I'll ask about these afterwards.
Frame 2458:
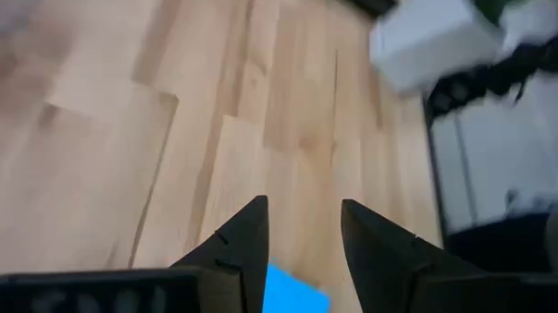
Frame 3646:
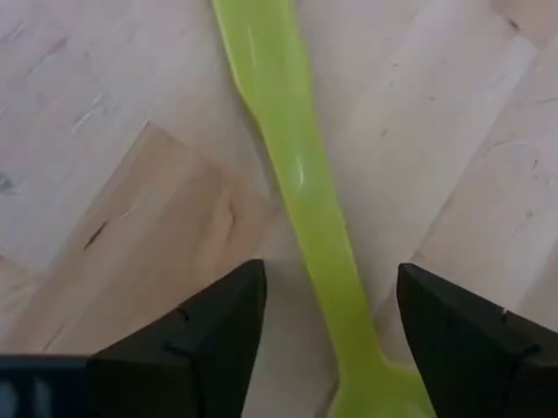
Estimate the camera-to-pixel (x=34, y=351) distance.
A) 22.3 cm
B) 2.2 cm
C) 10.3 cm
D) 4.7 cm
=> C)
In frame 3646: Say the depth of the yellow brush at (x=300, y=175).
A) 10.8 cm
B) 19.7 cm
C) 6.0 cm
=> A)
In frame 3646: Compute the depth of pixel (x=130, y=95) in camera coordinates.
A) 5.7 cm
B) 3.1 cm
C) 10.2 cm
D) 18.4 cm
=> C)
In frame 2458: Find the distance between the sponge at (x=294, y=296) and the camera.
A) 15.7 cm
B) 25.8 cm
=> B)
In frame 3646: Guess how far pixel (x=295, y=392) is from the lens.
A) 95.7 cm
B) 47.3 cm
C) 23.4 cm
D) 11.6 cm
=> D)
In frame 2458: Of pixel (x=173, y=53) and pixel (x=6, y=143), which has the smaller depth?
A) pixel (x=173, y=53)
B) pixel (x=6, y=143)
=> B)
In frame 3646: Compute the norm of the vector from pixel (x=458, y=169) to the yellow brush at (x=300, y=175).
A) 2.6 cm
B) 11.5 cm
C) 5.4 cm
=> C)
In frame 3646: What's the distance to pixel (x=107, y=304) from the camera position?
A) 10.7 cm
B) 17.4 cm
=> A)
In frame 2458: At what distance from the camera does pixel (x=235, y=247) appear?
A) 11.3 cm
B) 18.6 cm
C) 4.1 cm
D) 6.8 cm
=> D)
